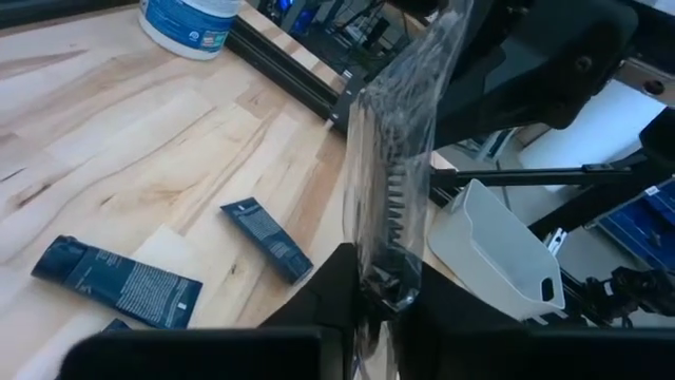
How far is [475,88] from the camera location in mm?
125

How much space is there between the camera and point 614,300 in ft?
2.198

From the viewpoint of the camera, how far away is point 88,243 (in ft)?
0.827

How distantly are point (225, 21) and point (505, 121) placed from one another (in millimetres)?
416

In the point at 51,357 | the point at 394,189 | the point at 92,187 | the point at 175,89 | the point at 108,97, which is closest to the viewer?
the point at 394,189

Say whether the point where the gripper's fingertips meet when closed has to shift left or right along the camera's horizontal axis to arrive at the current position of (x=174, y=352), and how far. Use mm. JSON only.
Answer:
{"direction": "left", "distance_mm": 27}

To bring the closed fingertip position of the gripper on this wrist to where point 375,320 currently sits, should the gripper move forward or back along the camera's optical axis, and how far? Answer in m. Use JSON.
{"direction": "back", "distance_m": 0.030}

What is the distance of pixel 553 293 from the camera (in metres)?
0.496

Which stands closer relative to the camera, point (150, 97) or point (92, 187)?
point (92, 187)

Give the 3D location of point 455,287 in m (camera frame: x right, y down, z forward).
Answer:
(0.025, 0.020, 0.074)

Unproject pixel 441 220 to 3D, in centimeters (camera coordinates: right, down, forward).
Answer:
(15.8, 4.1, 53.0)

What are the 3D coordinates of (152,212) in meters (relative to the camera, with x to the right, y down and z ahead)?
(-0.163, 0.017, 0.296)

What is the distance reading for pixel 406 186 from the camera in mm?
77

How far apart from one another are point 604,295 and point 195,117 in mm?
815

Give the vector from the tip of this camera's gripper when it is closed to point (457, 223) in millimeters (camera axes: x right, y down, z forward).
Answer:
(155, 23, 371)

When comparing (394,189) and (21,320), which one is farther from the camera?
(21,320)

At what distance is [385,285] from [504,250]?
557mm

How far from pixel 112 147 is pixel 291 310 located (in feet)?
1.065

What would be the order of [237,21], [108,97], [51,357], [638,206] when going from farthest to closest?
1. [638,206]
2. [237,21]
3. [108,97]
4. [51,357]

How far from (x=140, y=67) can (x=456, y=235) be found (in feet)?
1.496

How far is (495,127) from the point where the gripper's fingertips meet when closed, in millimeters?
80

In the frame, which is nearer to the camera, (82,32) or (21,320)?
(21,320)

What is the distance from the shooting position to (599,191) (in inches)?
21.13

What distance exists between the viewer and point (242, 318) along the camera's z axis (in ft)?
0.938

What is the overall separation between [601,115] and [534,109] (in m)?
4.602

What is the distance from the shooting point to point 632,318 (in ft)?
2.213

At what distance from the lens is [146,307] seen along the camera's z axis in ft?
0.778
